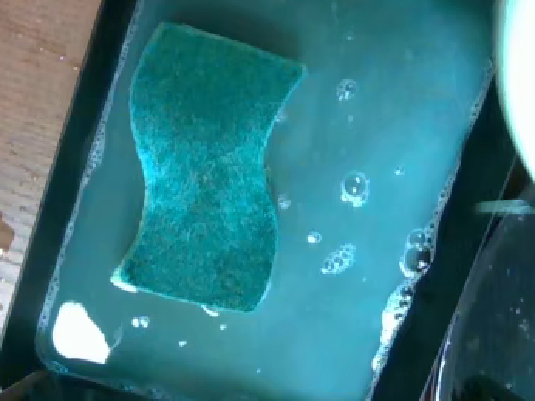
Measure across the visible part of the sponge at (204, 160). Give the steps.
True size: about 11.3 cm
Edges: (183, 299), (223, 37)
Apparent size = sqrt((223 - 183)^2 + (299 - 37)^2) = 265 px
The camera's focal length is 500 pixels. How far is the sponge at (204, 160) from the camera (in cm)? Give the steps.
Distance = focal length * true size / apparent size = 500 * 11.3 / 265 = 21.3 cm
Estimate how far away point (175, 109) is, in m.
0.21
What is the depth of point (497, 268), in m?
0.27
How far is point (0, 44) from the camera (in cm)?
22.0
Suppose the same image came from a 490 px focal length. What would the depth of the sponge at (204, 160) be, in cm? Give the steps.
Distance = focal length * true size / apparent size = 490 * 11.3 / 265 = 20.9 cm
